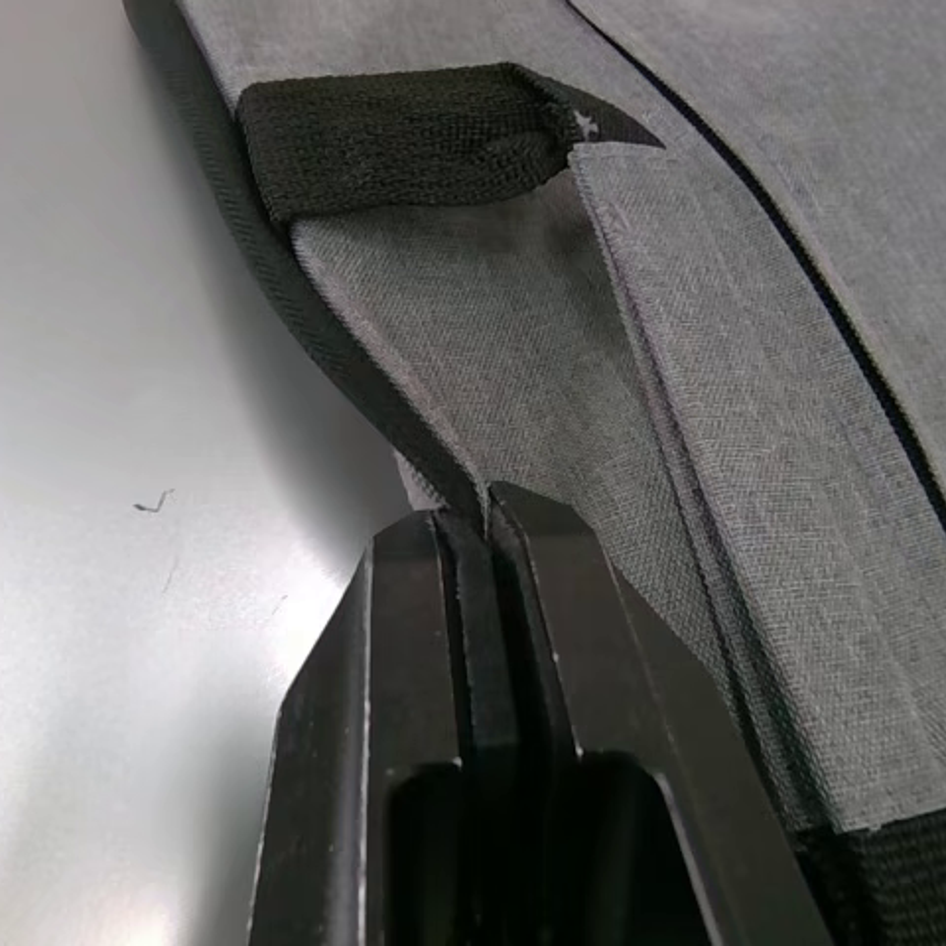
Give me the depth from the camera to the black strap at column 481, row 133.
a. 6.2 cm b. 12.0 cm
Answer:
b.
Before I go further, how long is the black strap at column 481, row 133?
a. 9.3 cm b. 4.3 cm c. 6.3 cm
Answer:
c.
